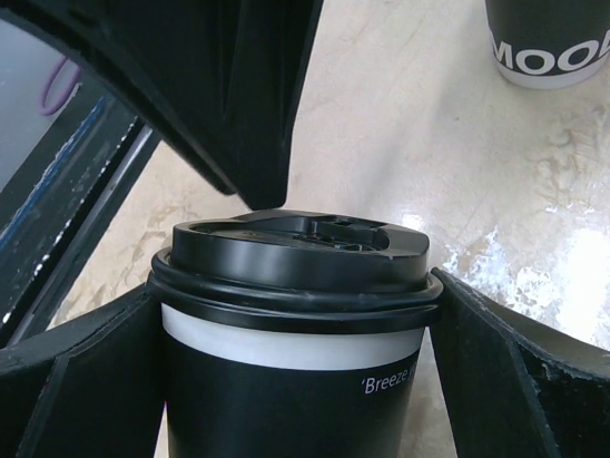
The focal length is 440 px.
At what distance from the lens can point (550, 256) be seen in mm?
204

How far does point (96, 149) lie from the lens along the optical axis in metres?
0.39

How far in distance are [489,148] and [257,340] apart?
0.660 feet

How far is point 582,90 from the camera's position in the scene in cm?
24.3

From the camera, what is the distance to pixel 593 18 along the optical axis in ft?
0.68

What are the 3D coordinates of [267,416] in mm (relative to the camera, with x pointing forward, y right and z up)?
(100, -9, -43)

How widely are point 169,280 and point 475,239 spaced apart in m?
0.17

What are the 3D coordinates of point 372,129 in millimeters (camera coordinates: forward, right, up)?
(287, 44, 65)

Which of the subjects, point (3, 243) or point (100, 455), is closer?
point (100, 455)

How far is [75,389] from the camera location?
0.08 metres

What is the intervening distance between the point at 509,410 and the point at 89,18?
0.12 metres

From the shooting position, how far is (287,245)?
10.3 cm

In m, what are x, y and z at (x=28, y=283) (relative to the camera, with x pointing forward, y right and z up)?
(0.332, -0.210, -0.041)

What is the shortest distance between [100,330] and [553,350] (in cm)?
9.0

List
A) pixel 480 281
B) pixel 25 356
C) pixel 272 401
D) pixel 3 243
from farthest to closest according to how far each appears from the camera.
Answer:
1. pixel 3 243
2. pixel 480 281
3. pixel 272 401
4. pixel 25 356

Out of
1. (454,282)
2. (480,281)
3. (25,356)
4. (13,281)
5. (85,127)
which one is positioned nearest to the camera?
(25,356)

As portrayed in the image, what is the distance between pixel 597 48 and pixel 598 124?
3.9cm

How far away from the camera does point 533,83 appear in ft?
0.82

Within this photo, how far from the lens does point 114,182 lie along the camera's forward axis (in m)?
0.37

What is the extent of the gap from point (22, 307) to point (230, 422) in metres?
0.30

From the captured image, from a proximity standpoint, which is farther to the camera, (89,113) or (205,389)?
(89,113)

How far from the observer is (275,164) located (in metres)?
0.15
